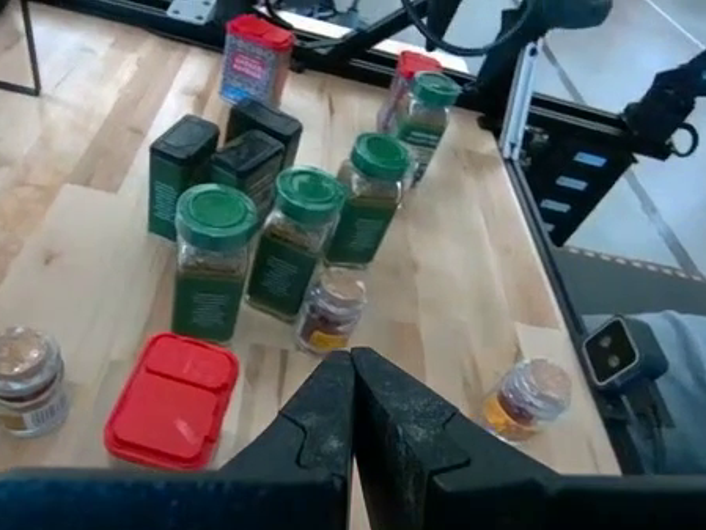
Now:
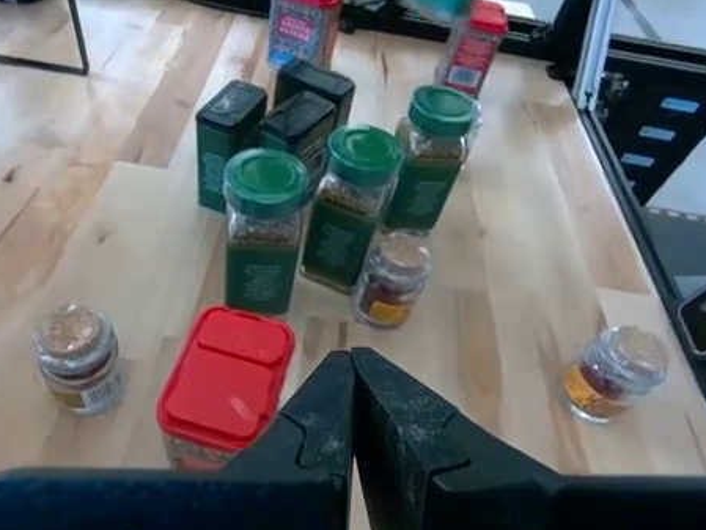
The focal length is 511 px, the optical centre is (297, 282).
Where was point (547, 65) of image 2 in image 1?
[478, 115]
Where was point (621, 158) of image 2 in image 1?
[541, 203]
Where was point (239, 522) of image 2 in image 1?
on the gripper
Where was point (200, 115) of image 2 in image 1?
[154, 147]
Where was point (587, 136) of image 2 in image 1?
[510, 182]
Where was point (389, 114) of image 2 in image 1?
[334, 152]
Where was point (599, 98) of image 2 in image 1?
[523, 148]
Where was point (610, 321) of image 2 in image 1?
[525, 353]
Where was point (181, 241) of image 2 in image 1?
[129, 266]
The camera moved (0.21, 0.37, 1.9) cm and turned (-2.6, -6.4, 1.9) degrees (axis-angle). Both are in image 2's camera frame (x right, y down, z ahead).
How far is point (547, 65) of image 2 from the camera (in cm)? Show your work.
Same point in image 1: (478, 115)
Lens distortion: small
Corrected for the turn = (478, 115) rotated by (2.6, 6.4, -1.9) degrees = (542, 73)
Disparity in y = 73 - 65 = 8 px, too small to triangulate
Depth by eye ≈ 64.0 cm
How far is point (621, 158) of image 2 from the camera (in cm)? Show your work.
Same point in image 1: (541, 203)
Lens distortion: small
Corrected for the turn = (541, 203) rotated by (2.6, 6.4, -1.9) degrees = (615, 164)
Disparity in x = 615 - 621 = -6 px, too small to triangulate
Depth by eye ≈ 70.6 cm
